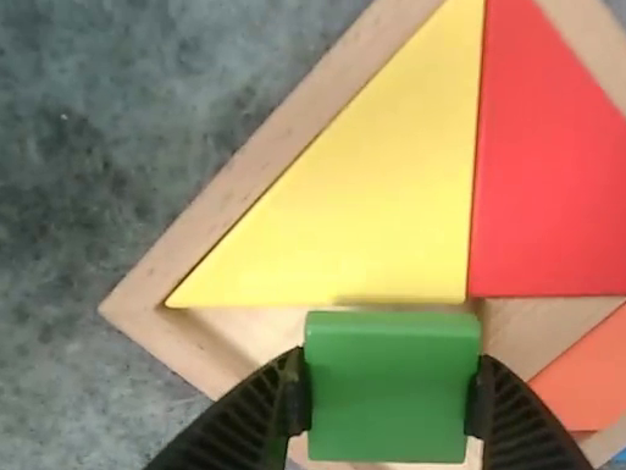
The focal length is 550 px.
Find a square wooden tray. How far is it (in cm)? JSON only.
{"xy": [142, 308], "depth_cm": 12.9}
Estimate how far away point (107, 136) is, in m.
0.123
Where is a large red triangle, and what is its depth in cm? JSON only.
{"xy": [568, 198], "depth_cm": 12.0}
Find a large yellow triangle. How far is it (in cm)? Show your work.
Location: (367, 220)
Endpoints: (316, 139), (466, 280)
Size in the image = sqrt((466 - 316)**2 + (280 - 139)**2) = 206 px
True size ~ 4.5 cm
Distance = focal length * true size / size in the image = 550 * 4.5 / 206 = 12.0 cm
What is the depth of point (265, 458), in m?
0.094
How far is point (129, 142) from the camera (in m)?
0.124
